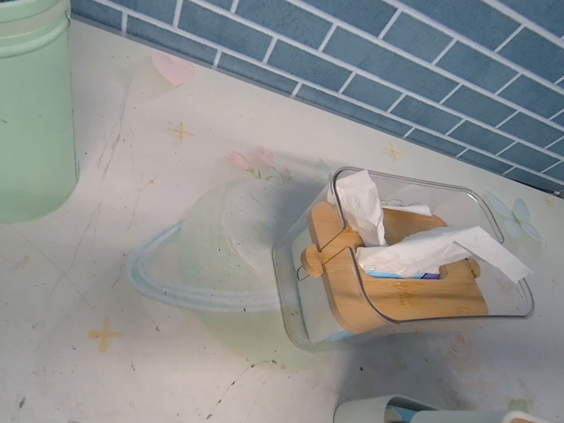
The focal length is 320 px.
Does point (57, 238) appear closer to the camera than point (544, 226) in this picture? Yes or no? Yes.
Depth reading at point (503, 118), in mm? ~613 millimetres.
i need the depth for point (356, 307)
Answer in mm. ~251 millimetres.
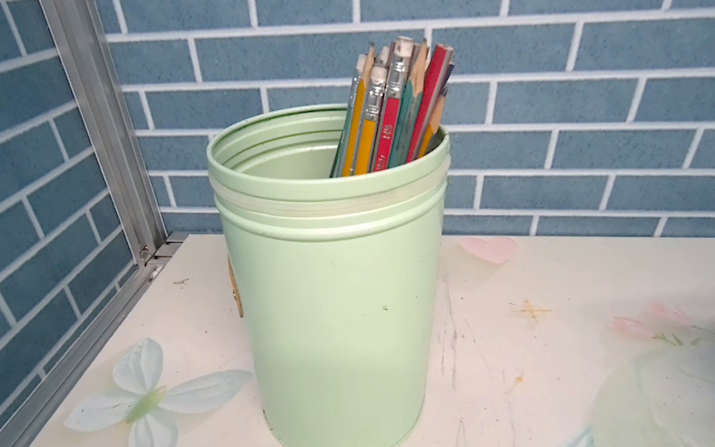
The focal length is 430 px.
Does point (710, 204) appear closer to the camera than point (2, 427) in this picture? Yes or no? No.
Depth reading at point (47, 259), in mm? ~384 millimetres.
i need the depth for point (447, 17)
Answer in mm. ~414 millimetres.
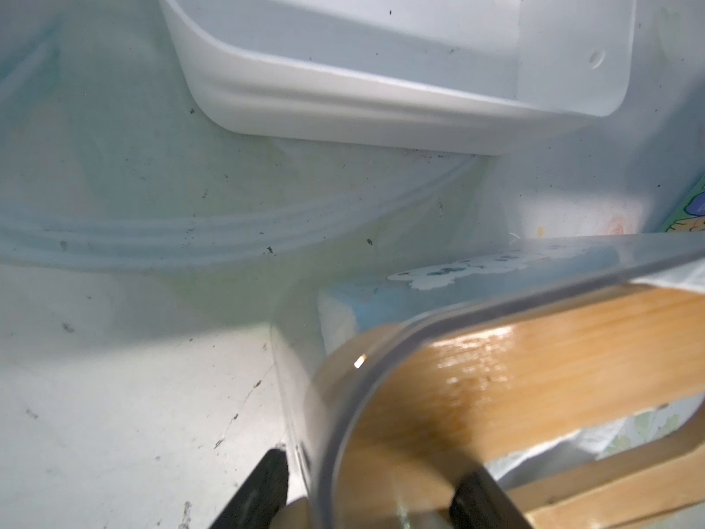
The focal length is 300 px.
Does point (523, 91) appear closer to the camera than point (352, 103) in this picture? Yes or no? No.
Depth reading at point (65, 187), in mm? ~118 millimetres.
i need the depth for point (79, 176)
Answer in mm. ~119 millimetres.
